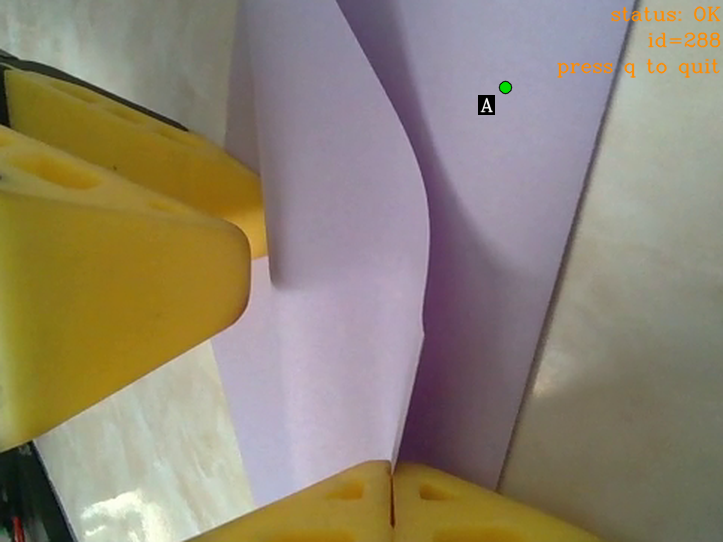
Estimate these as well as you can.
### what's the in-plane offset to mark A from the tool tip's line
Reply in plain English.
Depth aside, aligning with mark A needs a move of 1.6cm right and 6.0cm up.

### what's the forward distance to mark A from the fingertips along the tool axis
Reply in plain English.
In the gripper's forward direction, the gap from the tips to mark A measures 1.7cm.

